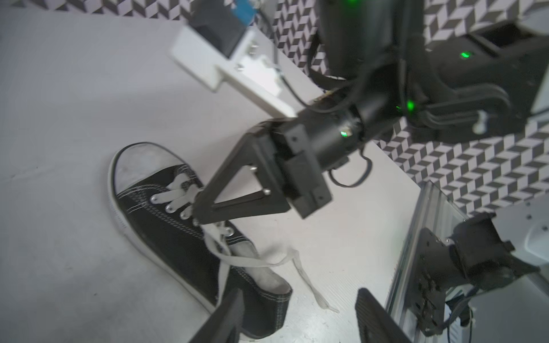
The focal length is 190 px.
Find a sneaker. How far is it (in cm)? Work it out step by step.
Position in the image: (159, 230)
Opposite edges: (109, 167), (287, 308)
Size in pixels = √((287 - 109)² + (308 - 167)²) = 227 px
True size ≈ 24.3 cm
Depth = focal length · true size / size in pixels = 190 · 24.3 / 227 = 20.3 cm
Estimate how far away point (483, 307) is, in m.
0.371
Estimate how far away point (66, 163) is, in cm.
22.1
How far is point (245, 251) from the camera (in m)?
0.208
